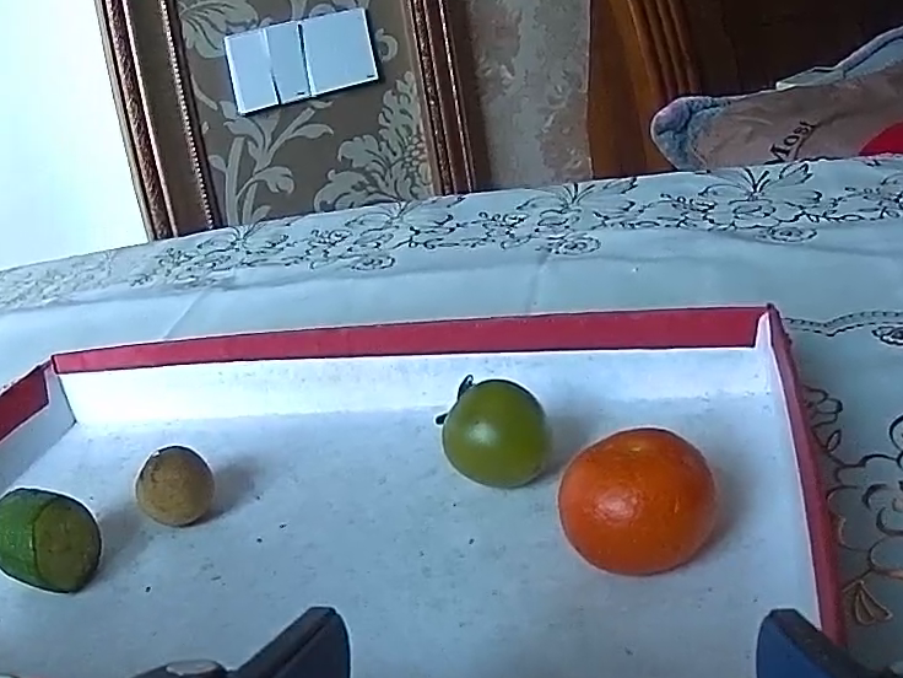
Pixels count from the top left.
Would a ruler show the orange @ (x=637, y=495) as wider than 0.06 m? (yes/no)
No
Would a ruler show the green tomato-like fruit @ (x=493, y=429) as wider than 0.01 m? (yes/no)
Yes
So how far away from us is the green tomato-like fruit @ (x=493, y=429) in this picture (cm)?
Roughly 28.2 cm
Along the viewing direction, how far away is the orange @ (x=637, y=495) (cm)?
Roughly 23.8 cm
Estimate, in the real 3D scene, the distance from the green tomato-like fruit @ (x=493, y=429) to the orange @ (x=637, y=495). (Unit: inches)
Roughly 2.4 in
